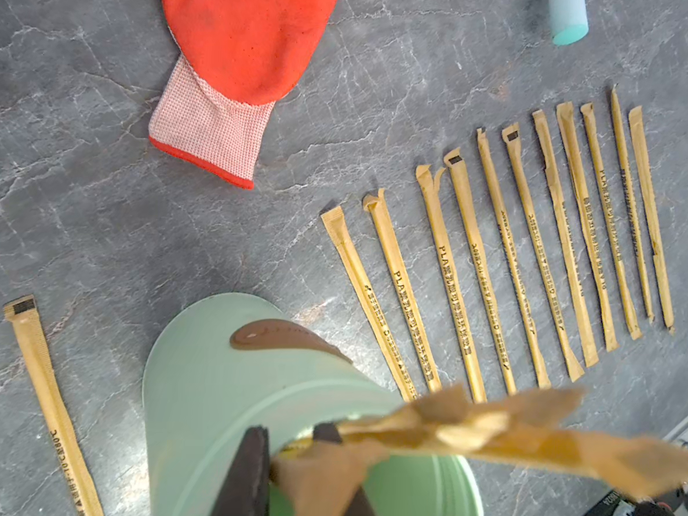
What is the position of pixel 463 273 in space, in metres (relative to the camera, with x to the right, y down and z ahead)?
(0.096, 0.010, 0.347)

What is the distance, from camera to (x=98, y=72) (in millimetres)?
195

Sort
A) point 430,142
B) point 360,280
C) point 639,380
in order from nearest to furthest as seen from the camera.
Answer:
point 360,280 → point 430,142 → point 639,380

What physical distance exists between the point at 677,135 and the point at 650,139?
1.93 inches

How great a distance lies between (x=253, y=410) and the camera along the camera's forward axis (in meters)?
0.118

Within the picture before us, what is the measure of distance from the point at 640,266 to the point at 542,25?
258mm

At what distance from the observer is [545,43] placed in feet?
1.205

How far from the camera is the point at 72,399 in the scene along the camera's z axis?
0.208 metres

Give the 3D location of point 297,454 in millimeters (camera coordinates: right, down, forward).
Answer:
(-11, 41, 91)

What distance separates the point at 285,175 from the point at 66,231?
13.6 cm

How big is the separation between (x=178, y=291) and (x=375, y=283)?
14.4 centimetres

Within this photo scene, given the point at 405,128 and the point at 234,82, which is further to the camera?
the point at 405,128

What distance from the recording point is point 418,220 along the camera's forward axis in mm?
317

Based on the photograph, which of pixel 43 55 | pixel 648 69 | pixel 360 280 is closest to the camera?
pixel 43 55

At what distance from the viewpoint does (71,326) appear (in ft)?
0.666

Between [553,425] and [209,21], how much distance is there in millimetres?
236

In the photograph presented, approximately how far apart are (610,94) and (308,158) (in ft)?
1.089

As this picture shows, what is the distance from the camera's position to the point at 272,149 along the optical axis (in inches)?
9.90

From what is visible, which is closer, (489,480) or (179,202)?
(179,202)

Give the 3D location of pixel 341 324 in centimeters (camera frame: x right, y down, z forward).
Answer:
(-0.4, 4.5, 29.3)

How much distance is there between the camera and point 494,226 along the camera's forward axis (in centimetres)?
35.9

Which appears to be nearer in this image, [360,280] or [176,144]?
[176,144]

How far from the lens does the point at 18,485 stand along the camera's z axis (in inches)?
7.84
